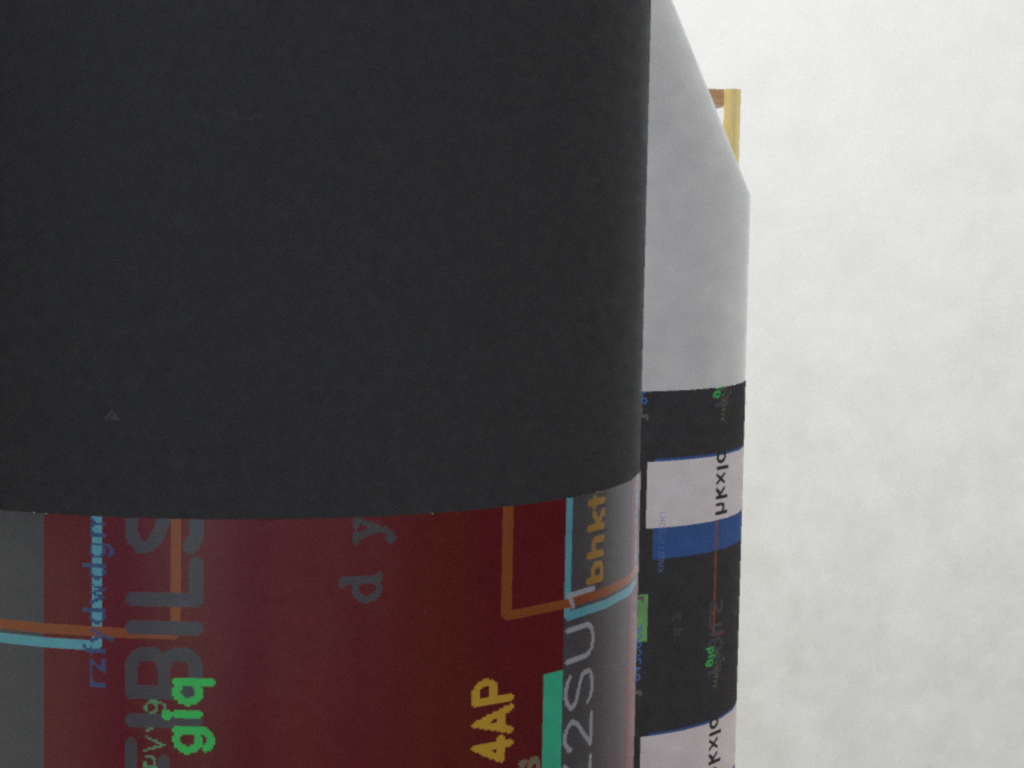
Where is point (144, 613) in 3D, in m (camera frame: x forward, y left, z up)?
(0.187, 0.033, -0.021)

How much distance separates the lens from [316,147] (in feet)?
0.61

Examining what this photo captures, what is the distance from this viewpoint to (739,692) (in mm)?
2461

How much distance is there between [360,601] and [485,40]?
0.05 meters

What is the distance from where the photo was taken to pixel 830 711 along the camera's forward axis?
8.110 ft

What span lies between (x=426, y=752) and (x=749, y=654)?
230.0 centimetres

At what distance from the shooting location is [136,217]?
7.25 inches

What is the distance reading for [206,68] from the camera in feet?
0.60

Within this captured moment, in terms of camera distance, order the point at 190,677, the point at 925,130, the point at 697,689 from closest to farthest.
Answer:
the point at 190,677 < the point at 697,689 < the point at 925,130

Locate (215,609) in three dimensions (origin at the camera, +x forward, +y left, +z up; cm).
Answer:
(18.7, 2.7, -2.0)

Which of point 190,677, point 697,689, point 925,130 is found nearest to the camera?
point 190,677

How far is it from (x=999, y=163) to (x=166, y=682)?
2337mm

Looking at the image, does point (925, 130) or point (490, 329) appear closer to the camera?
point (490, 329)

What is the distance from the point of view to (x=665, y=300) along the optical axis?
0.38m

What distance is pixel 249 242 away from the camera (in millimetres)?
185

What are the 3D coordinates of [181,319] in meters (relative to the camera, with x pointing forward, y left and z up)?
(0.185, 0.029, 0.006)

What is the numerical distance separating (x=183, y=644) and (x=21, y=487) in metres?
0.02

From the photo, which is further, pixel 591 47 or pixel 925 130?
pixel 925 130

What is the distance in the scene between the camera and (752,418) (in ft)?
7.99

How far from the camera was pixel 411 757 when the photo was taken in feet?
0.64

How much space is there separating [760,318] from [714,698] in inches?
80.57

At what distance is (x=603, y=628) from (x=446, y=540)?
26mm

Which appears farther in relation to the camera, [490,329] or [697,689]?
[697,689]
